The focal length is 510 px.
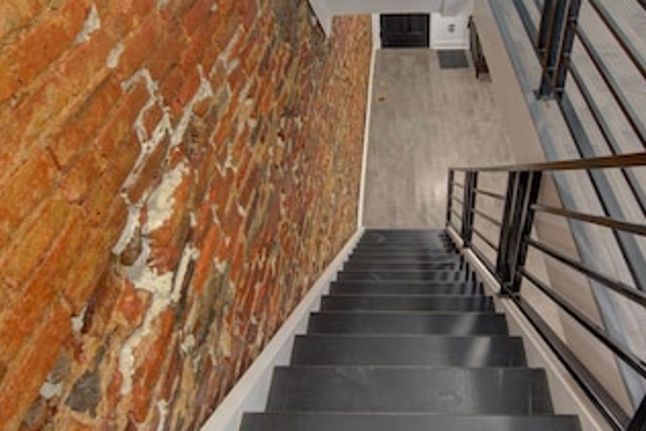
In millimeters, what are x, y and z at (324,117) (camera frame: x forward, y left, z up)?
(2815, -23, 561)

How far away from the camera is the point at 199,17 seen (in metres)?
1.15

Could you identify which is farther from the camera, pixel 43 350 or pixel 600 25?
pixel 600 25

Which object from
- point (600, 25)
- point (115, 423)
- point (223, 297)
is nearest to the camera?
point (115, 423)

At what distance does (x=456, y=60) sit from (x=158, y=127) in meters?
5.89

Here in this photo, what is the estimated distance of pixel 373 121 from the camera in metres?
5.47

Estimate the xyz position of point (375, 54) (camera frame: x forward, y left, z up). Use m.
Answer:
(6.27, -0.69, 2.09)

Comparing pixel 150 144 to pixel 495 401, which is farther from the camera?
pixel 495 401

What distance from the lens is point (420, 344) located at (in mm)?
1913

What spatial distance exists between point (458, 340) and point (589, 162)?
3.60 ft

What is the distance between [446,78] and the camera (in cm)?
590

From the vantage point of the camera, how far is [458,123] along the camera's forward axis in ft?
17.2

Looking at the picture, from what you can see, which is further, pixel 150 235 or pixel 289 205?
pixel 289 205

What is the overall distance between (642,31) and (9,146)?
297 cm

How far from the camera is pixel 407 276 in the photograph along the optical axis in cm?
308

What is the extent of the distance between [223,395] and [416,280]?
70.4 inches

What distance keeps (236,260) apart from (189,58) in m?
0.56

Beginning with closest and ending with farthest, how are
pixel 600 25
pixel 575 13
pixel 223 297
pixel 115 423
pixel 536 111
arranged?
1. pixel 115 423
2. pixel 223 297
3. pixel 575 13
4. pixel 536 111
5. pixel 600 25

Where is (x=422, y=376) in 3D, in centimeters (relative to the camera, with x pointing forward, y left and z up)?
(161, -31, -47)

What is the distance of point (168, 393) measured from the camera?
3.59ft

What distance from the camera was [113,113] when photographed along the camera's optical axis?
0.86 m

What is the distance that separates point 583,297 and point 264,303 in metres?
1.16

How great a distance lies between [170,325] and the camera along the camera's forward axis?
1085 millimetres
